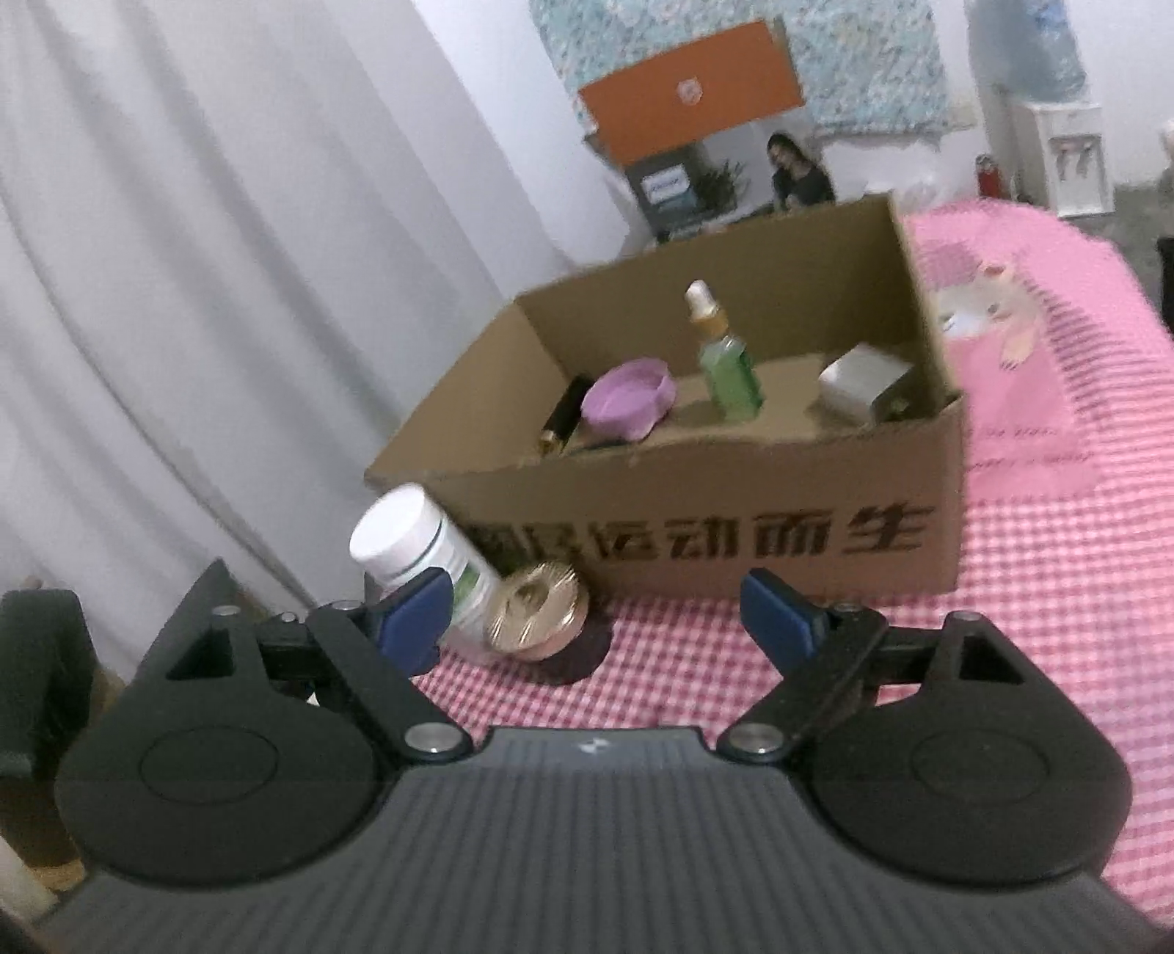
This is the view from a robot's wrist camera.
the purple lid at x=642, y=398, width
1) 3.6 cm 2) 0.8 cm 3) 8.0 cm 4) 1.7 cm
3) 8.0 cm
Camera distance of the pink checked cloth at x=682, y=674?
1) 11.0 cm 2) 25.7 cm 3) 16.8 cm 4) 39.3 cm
2) 25.7 cm
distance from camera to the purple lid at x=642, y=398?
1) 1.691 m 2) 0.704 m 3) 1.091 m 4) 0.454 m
4) 0.454 m
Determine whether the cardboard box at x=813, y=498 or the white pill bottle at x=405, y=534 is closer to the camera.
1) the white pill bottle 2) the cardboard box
2) the cardboard box
